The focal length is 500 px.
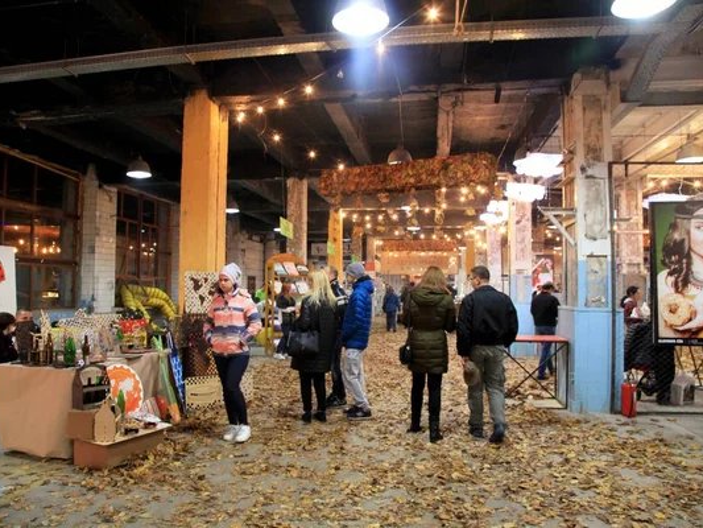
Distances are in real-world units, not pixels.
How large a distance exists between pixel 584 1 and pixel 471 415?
17.0 feet

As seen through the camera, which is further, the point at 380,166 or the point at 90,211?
the point at 90,211

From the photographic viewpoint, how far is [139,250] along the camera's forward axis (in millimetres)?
15147

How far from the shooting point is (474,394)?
218 inches

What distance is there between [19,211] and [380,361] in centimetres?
854

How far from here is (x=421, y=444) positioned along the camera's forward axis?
5234 mm

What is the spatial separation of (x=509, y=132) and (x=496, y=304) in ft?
23.8

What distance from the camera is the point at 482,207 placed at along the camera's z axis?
48.8 ft

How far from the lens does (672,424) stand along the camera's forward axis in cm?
614

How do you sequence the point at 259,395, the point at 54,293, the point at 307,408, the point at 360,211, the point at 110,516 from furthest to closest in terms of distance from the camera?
the point at 360,211, the point at 54,293, the point at 259,395, the point at 307,408, the point at 110,516

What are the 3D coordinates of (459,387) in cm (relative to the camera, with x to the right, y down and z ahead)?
(178, 203, 833)

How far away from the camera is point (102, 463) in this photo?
14.1 ft

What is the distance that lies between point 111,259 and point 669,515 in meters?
13.0

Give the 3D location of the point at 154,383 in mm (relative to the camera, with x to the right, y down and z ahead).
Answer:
(-2238, 1359, 5675)

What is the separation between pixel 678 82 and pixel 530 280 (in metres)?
5.77

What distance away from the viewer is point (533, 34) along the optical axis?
581 cm

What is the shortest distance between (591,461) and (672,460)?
0.78 m

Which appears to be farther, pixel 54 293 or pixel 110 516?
pixel 54 293

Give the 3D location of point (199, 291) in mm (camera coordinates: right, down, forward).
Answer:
(-2125, 378, 6990)

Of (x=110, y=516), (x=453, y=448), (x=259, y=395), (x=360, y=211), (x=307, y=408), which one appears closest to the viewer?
(x=110, y=516)

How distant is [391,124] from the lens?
446 inches

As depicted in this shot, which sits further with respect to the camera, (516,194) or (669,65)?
(516,194)

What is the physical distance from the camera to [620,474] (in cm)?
448
